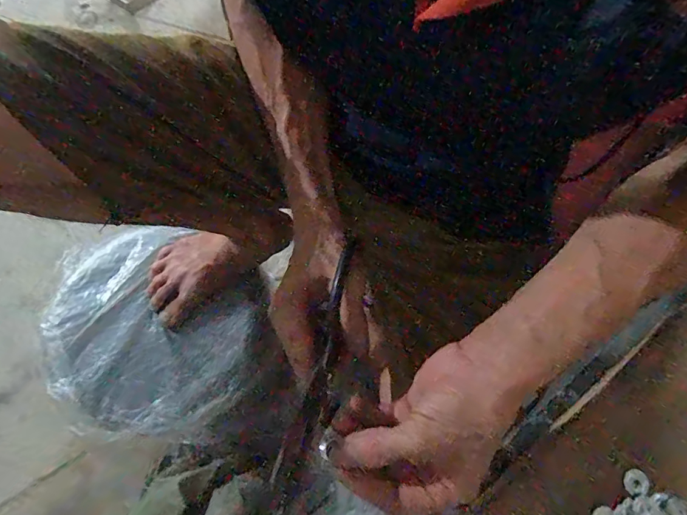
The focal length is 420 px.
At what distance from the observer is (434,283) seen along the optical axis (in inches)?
14.89

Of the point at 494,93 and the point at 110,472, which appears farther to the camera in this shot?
the point at 110,472

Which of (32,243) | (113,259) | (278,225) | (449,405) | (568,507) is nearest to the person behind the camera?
(449,405)

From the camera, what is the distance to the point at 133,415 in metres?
0.546

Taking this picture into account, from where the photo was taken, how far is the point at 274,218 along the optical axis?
1.706 feet

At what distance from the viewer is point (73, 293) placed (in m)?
0.590

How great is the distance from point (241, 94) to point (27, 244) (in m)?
0.956

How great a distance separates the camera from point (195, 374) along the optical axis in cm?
56.9

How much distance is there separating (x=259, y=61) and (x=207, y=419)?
1.468 ft

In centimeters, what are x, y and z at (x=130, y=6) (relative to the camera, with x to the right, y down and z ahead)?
(-60.0, -70.9, 118.4)

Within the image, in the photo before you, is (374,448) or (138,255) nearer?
(374,448)

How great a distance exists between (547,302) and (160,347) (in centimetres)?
49.5

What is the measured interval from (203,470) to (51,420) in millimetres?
363

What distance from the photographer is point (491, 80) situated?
1.153 ft

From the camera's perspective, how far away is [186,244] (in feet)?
1.961

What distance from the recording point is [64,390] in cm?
54.7

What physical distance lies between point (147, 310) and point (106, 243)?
124 millimetres

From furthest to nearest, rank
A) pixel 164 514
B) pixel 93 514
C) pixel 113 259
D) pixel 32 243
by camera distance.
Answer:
pixel 32 243
pixel 93 514
pixel 164 514
pixel 113 259

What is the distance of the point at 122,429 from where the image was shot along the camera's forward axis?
540mm

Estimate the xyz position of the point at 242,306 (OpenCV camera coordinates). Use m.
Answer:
(-0.143, 0.070, 0.591)

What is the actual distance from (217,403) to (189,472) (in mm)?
293

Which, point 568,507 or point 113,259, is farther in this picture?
point 113,259

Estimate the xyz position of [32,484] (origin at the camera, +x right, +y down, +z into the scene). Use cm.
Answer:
(-63.6, 46.5, 85.9)
